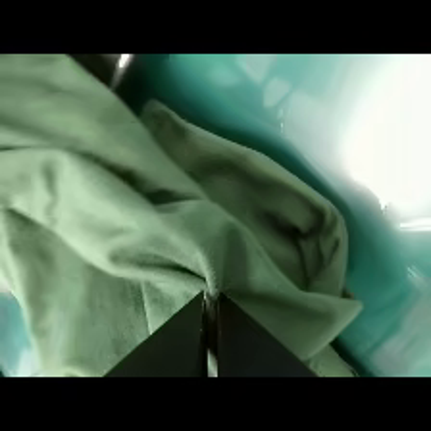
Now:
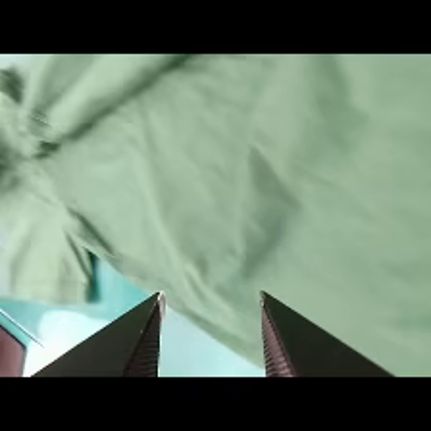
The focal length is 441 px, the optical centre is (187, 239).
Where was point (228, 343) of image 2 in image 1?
out of view
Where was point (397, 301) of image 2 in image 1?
out of view
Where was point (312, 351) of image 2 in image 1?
on the gripper
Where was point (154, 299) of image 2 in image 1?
on the gripper
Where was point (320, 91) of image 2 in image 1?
out of view
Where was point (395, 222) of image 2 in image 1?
out of view
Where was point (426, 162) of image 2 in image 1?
out of view
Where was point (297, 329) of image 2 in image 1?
on the gripper
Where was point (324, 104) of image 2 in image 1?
out of view
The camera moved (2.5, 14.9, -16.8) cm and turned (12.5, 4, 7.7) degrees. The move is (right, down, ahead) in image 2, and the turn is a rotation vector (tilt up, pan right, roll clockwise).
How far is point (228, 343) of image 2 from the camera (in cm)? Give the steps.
Match in image 1: out of view, so can't triangulate
Estimated depth ~ 38.7 cm
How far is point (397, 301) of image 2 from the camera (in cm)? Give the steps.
Match in image 1: out of view, so can't triangulate
Estimated depth ~ 29.9 cm
